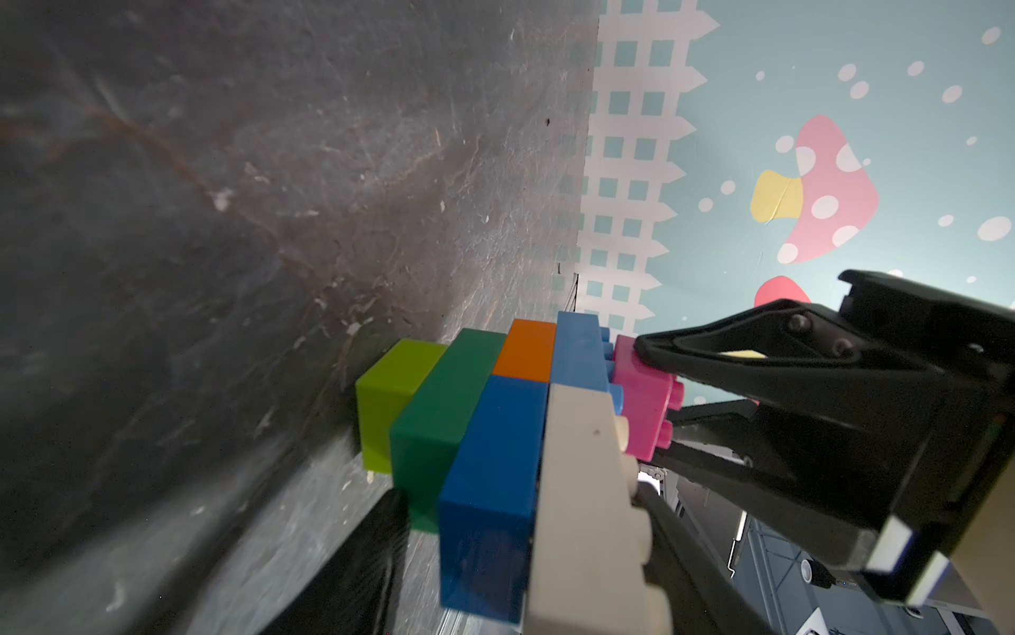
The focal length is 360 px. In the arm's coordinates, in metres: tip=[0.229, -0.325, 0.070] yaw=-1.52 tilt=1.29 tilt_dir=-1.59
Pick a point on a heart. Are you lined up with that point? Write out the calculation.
Heart: at (472, 418)
Going straight down, the gripper lands at: (431, 485)
Gap right in the picture ≈ 0.015 m
Gap up in the picture ≈ 0.011 m
Picture right, in the arm's axes = (cos(yaw), sin(yaw)) = (cos(-1.52), sin(-1.52)) = (0.051, -0.999)
Picture up, in the arm's axes = (-sin(yaw), cos(yaw)) = (0.999, 0.051)
Move = gap right * picture right + gap up * picture up = 0.015 * (0.051, -0.999) + 0.011 * (0.999, 0.051) = (0.012, -0.014) m
New position = tip + move = (0.229, -0.325) + (0.012, -0.014) = (0.241, -0.339) m
Length of the move = sqrt(0.012^2 + (-0.014)^2) = 0.018 m
Lined up (within 0.02 m)? 0.018 < 0.02, so yes
